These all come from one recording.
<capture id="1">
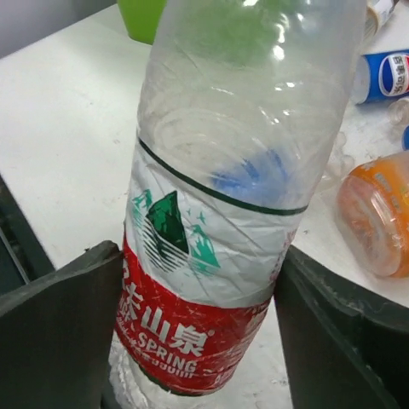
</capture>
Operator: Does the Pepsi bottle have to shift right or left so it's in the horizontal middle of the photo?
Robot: left
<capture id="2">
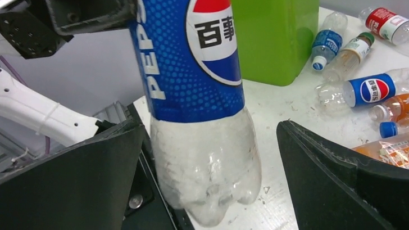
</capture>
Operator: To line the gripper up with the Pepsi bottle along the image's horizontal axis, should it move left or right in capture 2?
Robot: right
